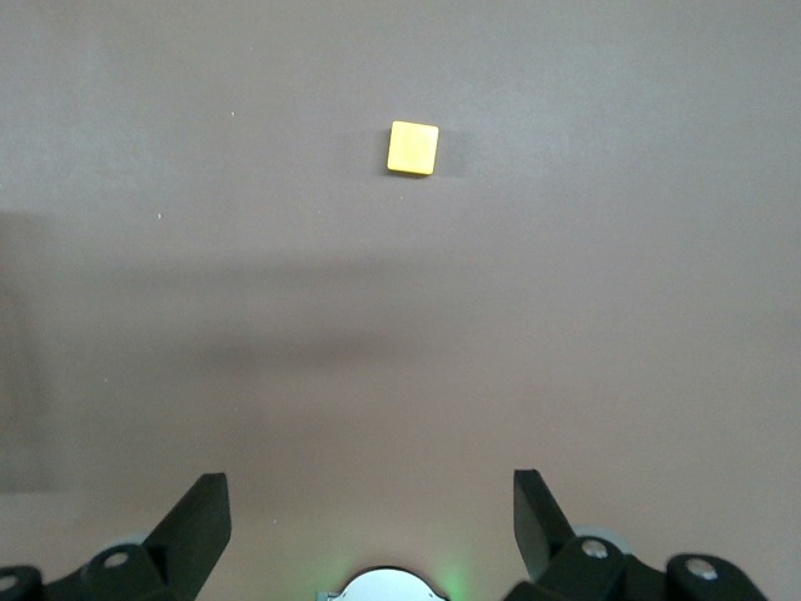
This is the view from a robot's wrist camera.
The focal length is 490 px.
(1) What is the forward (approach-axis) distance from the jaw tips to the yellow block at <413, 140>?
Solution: Around 38 cm
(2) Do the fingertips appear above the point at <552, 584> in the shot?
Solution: Yes
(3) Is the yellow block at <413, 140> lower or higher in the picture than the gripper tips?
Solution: Higher
